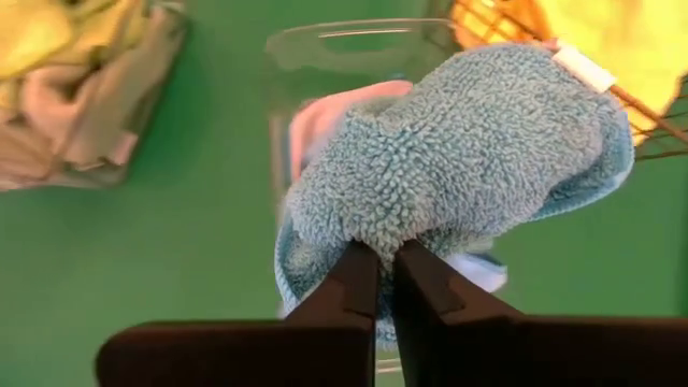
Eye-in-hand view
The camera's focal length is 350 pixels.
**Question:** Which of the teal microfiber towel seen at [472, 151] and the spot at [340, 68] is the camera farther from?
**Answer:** the spot at [340, 68]

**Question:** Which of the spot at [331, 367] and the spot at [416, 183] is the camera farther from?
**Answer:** the spot at [416, 183]

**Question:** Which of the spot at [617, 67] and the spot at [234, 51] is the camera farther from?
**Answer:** the spot at [234, 51]

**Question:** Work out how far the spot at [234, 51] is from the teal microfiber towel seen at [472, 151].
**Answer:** 351 mm

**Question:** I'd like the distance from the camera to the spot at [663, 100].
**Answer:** 322 mm

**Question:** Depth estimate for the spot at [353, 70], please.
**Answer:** 379 mm

